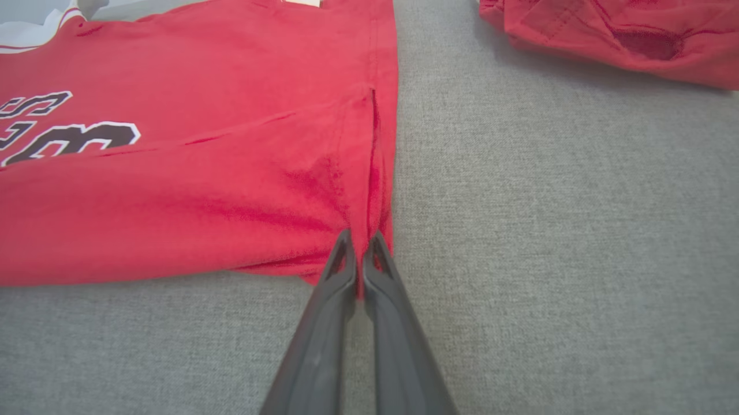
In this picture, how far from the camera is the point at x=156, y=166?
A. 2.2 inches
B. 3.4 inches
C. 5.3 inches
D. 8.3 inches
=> C
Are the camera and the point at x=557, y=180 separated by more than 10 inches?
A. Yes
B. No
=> B
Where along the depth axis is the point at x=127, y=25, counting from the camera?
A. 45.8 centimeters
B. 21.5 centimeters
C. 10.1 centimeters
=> B
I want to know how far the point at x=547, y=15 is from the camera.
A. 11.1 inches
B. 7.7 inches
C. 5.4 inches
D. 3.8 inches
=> C
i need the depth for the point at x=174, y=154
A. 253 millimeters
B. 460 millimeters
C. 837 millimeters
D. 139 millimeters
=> D
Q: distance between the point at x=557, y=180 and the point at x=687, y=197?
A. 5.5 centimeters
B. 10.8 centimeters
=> A
